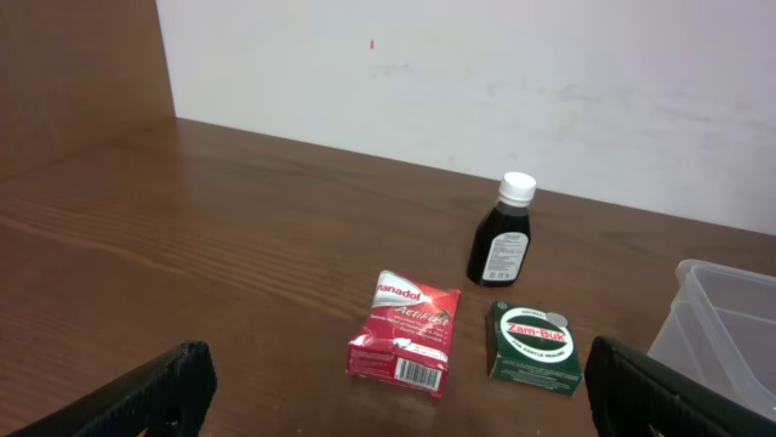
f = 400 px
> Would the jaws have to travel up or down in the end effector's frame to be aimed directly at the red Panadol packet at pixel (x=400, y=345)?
down
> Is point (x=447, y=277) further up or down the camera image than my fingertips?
up
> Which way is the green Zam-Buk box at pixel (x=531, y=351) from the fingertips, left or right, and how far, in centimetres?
right: 10.3 cm
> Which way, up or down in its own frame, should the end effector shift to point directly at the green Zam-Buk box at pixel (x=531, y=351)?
down
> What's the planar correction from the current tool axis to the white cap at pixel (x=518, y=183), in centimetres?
right: 10.8 cm, down: 4.8 cm
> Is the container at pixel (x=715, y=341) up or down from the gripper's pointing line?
down
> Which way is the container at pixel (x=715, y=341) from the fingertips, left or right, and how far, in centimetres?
right: 18.1 cm
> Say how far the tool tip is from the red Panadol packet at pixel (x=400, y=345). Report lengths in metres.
0.179 m
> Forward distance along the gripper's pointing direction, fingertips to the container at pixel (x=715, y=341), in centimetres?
9.4 cm
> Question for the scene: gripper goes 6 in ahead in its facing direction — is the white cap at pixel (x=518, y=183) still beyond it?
yes
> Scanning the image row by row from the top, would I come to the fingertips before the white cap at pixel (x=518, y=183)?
no
